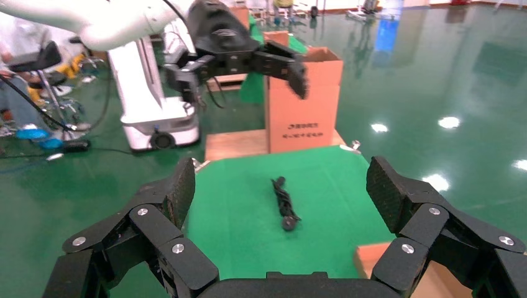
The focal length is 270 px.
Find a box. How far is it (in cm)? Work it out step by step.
Location: (301, 119)
Endpoints: (266, 99), (337, 99)
Apparent span = 337 - 266 = 71 px
Physical span ≈ 23.1 cm
Distance = focal length · physical span / apparent span = 270 · 23.1 / 71 = 87.8 cm
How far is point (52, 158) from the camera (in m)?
1.019
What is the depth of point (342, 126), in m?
1.105
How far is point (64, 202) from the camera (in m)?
0.821
